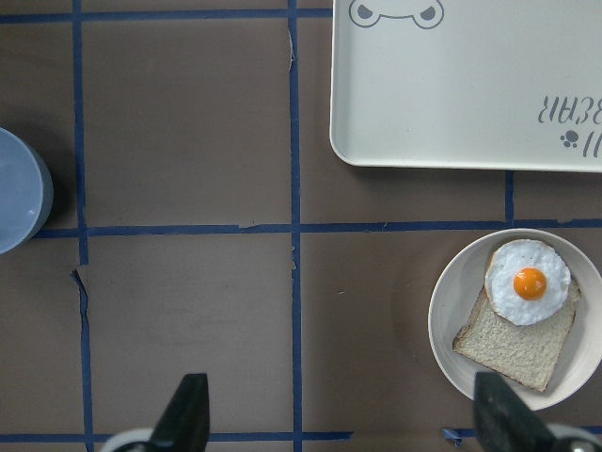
hand lateral shift for the bread (metres; positive means right):
0.229
the bread ahead of fingertips along the tool axis (metres):
0.306
the plate at pixel x=458, y=284 sideways distance from gripper (metres; use signs: + is right):
0.161
gripper advance to level with the plate at pixel x=458, y=284 (metres):
0.325
